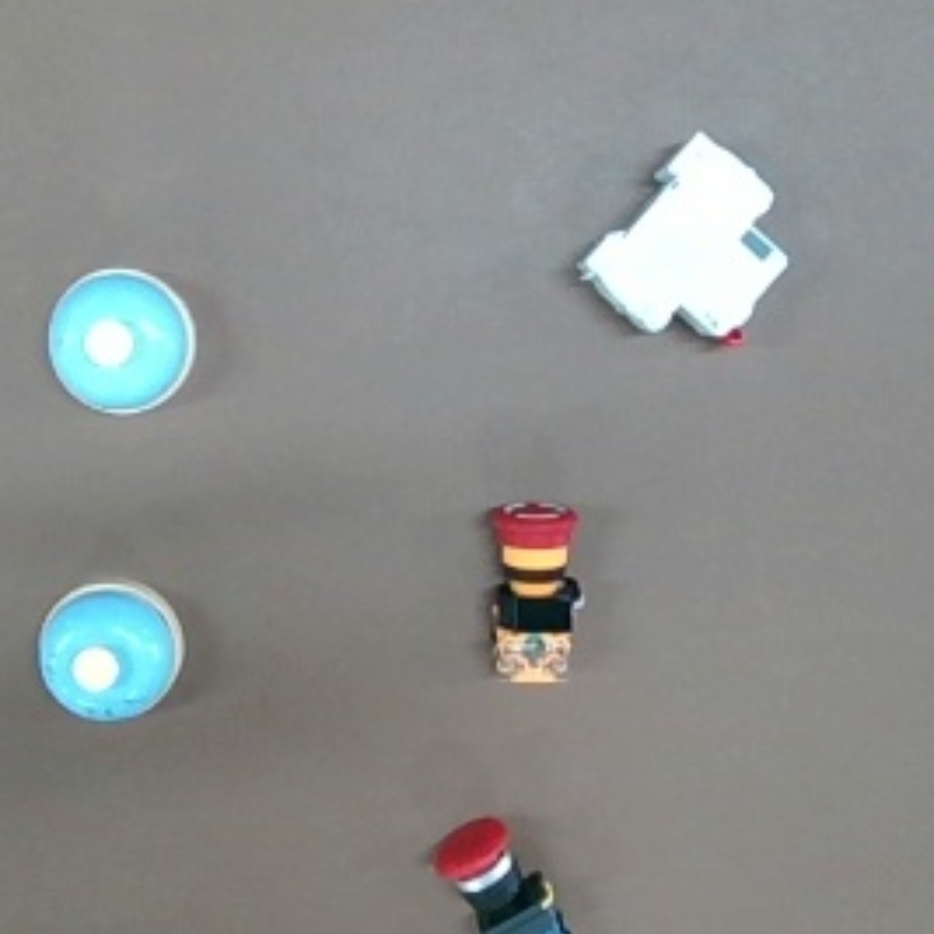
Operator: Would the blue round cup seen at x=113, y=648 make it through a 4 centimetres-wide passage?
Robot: No.
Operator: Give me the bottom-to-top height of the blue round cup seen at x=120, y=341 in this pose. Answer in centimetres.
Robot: 4.6 centimetres.
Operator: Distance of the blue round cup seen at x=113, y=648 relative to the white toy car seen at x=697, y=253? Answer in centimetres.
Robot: 30.3 centimetres.
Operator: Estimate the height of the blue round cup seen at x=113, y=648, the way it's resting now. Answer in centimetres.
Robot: 4.5 centimetres.
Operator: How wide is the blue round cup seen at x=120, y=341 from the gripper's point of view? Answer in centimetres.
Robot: 6.0 centimetres.
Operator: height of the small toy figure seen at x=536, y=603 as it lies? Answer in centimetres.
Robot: 2.9 centimetres.
